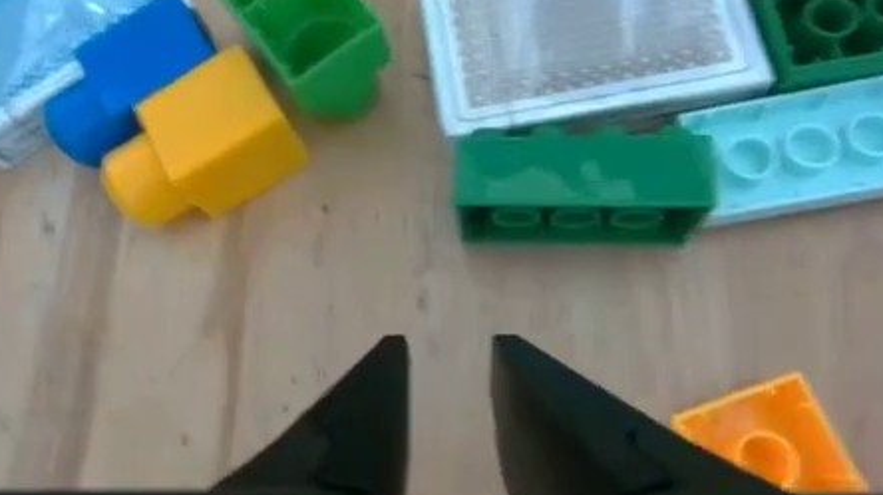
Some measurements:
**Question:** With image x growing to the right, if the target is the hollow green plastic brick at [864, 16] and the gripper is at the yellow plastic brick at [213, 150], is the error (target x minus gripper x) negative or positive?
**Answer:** Positive.

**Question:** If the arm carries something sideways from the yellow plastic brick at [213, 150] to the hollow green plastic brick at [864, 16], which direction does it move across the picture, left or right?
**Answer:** Right.

